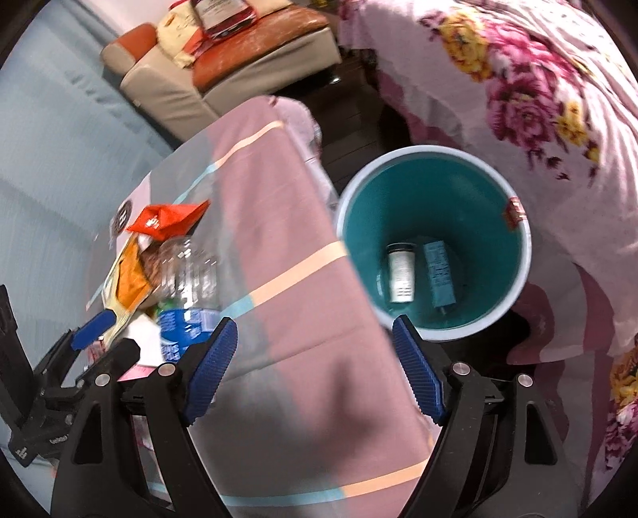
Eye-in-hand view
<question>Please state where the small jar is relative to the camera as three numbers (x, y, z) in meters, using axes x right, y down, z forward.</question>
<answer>[0.161, 0.034, 0.438]</answer>
